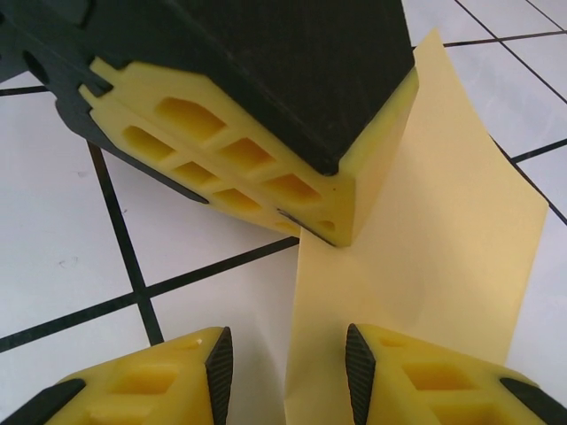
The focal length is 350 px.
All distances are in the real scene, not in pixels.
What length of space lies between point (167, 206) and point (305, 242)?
5.7cm

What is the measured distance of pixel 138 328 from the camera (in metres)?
0.11

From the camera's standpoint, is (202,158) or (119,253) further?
(119,253)

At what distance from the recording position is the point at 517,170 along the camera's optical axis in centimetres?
19.2

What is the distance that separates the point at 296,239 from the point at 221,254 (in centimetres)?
2.9

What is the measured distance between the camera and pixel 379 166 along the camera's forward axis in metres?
0.07

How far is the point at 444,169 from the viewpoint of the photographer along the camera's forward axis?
0.17 meters

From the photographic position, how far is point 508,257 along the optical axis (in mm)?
156

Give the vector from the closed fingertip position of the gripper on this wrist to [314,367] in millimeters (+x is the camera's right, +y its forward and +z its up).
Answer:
(8, 14, -12)

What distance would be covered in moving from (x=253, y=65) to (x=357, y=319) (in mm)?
100

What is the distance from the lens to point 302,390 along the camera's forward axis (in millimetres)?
104

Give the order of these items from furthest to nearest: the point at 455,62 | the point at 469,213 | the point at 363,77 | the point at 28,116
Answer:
the point at 455,62, the point at 469,213, the point at 28,116, the point at 363,77

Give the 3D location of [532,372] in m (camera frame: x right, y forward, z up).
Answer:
(0.093, 0.130, -0.058)

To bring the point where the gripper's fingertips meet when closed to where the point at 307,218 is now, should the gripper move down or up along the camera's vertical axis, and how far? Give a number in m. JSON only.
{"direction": "up", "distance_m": 0.034}

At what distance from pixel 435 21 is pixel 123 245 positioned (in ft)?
0.90

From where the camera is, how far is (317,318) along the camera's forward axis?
0.11 meters

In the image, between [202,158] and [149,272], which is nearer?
[202,158]

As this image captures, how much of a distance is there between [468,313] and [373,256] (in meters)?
0.04

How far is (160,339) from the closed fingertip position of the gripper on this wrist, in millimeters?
41

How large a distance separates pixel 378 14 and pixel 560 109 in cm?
25.2

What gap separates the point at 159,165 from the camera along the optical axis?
77mm

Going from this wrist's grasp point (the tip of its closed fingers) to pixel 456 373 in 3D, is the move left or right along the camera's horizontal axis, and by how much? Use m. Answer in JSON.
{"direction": "right", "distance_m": 0.031}

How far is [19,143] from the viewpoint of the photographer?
0.13m

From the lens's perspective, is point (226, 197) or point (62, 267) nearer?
point (226, 197)

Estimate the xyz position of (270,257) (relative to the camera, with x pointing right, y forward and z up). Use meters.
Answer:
(-0.005, 0.129, -0.015)

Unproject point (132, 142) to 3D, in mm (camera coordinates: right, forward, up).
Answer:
(-32, 73, 15)

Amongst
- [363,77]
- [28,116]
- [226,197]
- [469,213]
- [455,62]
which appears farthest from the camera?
[455,62]
